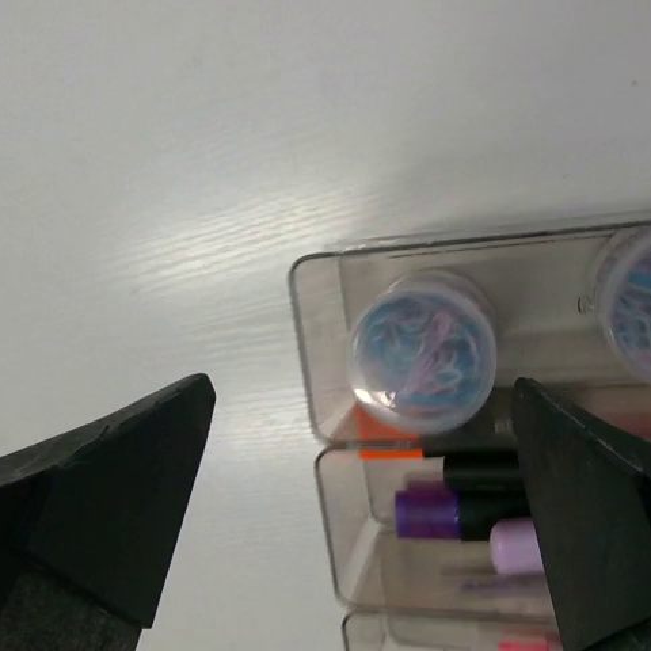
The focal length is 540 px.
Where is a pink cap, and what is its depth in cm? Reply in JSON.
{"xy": [513, 541], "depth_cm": 23.1}
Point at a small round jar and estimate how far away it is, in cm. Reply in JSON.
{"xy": [423, 346], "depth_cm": 20.0}
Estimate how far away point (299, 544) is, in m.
0.303
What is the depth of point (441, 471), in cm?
26.9
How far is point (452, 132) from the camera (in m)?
0.232
